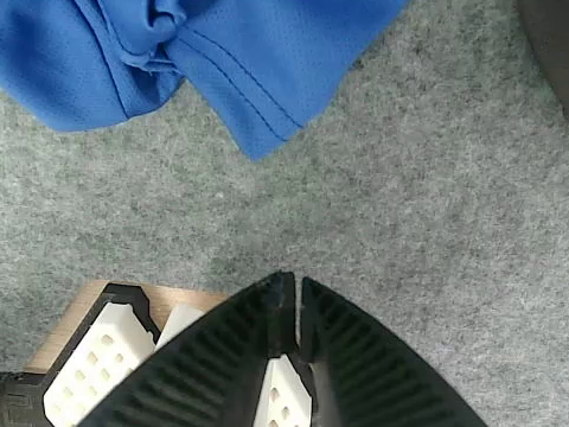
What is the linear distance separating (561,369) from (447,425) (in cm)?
17.4

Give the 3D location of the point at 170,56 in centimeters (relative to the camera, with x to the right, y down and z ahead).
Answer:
(-3.8, -5.2, 18.1)

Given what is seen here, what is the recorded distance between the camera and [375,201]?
200 mm

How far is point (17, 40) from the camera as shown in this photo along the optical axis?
183 mm

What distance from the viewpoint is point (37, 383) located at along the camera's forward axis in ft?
0.81

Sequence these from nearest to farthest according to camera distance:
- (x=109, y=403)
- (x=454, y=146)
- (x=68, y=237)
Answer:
1. (x=109, y=403)
2. (x=454, y=146)
3. (x=68, y=237)

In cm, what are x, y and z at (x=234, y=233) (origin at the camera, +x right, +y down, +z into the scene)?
(-1.9, 0.8, 20.9)

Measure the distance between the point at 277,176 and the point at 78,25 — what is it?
0.08 metres

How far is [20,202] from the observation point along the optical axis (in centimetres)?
21.2

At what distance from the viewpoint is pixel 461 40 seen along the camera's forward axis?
0.17 meters

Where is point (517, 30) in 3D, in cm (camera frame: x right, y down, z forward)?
(7.7, -6.0, 16.9)

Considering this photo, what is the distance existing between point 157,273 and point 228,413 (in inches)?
5.36

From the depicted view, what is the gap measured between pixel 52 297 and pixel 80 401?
4.4 cm

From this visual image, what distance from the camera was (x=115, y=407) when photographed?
0.09 meters

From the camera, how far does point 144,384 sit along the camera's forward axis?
3.69 inches

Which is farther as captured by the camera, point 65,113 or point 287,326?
point 65,113

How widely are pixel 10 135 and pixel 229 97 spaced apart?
0.08 meters

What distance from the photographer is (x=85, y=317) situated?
0.760 feet

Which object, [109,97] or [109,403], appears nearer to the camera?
[109,403]

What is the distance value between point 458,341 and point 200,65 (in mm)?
151

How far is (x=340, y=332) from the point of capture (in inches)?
4.40

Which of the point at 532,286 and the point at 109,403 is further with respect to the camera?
the point at 532,286

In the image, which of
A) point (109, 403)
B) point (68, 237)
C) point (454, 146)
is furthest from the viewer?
point (68, 237)
